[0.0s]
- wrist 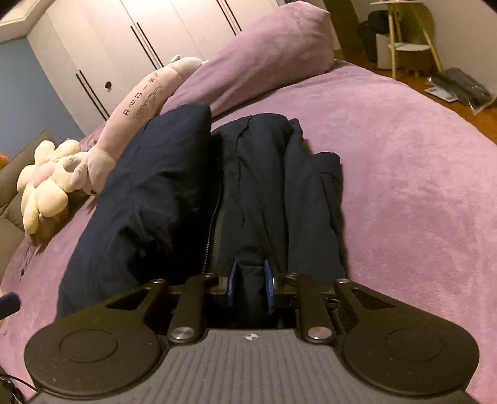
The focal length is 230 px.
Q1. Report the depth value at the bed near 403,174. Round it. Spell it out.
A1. Twenty centimetres.

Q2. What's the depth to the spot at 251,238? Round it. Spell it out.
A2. Sixteen centimetres.

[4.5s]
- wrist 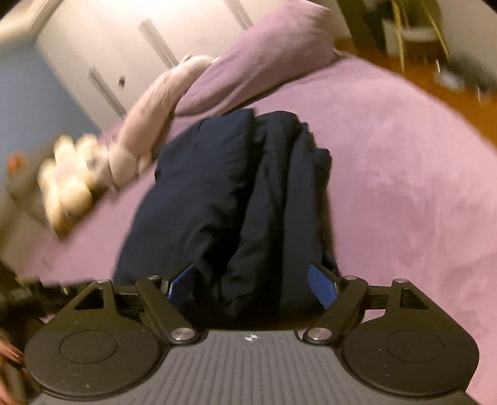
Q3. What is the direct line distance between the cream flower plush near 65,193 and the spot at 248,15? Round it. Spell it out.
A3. Two hundred centimetres.

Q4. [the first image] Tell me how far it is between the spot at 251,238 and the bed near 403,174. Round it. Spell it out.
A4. Seventeen centimetres.

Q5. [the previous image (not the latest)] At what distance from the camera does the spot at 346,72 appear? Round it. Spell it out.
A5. Fifty-one centimetres.

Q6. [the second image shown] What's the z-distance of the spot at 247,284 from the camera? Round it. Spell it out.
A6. Fifteen centimetres.

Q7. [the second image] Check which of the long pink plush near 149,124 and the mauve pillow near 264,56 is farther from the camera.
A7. The long pink plush.

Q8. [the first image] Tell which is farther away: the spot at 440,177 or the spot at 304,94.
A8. The spot at 304,94.

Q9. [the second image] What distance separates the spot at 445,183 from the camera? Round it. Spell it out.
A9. Seventeen centimetres.

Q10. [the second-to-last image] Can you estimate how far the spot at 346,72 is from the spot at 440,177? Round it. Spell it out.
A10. Forty-eight centimetres.

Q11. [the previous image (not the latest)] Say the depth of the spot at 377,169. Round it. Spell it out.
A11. Twenty-three centimetres.

